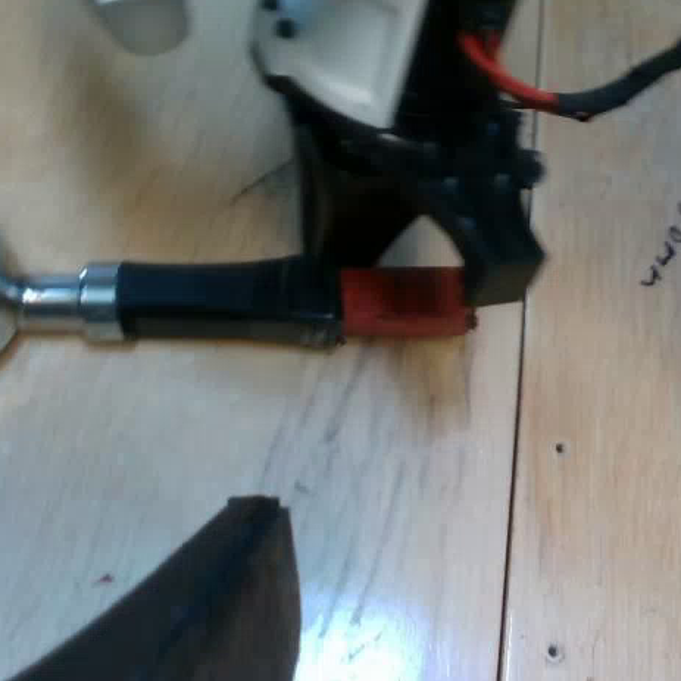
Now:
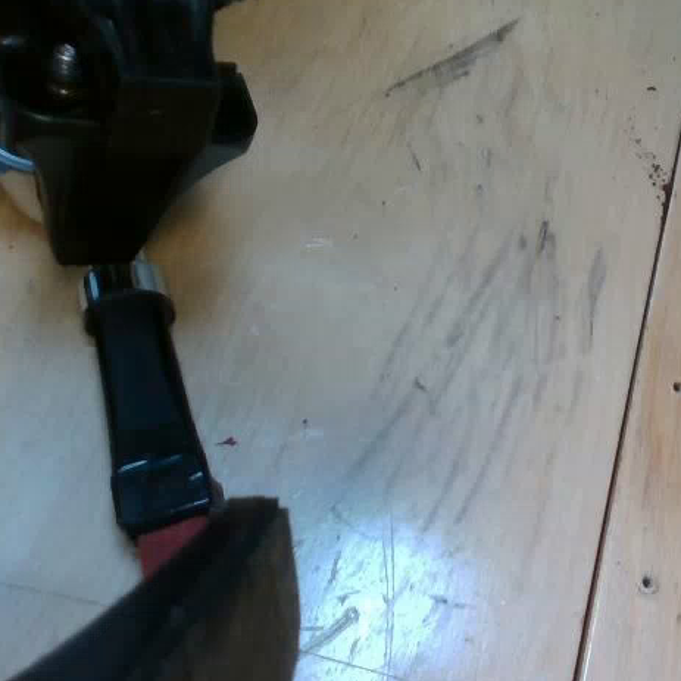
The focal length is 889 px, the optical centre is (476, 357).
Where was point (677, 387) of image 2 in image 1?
[559, 449]
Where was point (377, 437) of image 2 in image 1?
hidden
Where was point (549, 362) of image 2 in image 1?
[430, 444]
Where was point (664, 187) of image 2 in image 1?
hidden
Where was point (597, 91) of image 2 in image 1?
hidden
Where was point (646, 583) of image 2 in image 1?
[552, 652]
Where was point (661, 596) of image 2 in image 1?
[568, 663]
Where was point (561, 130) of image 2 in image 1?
hidden
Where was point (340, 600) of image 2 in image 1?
out of view
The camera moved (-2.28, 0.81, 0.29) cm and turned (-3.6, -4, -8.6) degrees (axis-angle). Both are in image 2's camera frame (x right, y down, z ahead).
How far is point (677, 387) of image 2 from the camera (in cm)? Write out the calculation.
Match in image 1: (559, 449)
Lens distortion: small
Without the rotation = (559, 449) rotated by (3.6, 4, 8.6) degrees = (611, 410)
Parallax in x = 611 − 677 = -66 px
Pixels from centre = 611 − 476 = 135 px
Depth = (focal length × move right − pixels from centre × move ahead) / parallax = (889 × (-2.28) − 135 × 0.29) / (-66) = (-2026.92 − 39.15) / (-66) = -2066.07 / (-66) = 31.3 cm
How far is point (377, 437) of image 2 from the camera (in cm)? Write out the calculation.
Match in image 1: hidden, so can't triangulate
Depth by eye ≈ 29.0 cm
